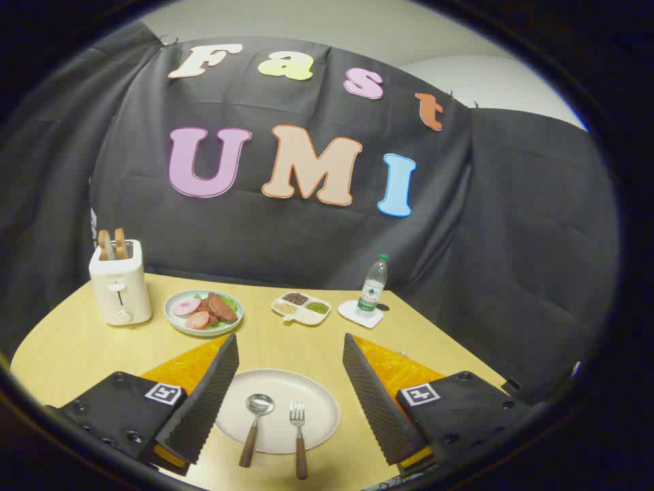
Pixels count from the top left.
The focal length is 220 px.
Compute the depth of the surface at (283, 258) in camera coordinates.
Close to 86.7 centimeters.
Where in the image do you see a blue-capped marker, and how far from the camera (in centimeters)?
I can't find the blue-capped marker in this picture.
